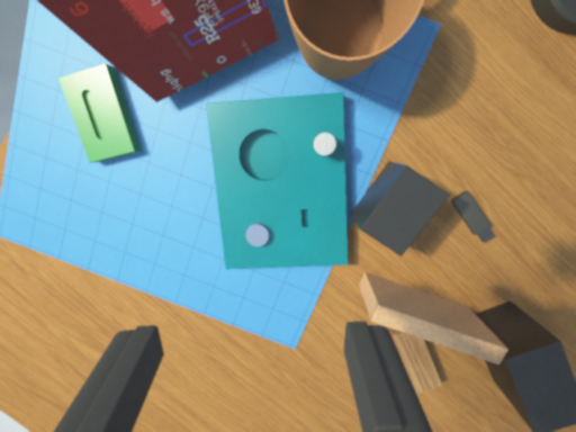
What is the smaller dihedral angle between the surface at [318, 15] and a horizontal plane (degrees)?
0 degrees

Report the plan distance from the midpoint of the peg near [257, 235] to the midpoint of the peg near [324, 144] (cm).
10.3 cm

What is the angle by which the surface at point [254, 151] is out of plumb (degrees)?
90 degrees

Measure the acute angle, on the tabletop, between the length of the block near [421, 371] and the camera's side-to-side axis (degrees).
66 degrees

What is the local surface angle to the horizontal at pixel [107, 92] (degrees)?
1 degree

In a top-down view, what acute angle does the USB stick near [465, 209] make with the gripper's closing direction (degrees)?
53 degrees

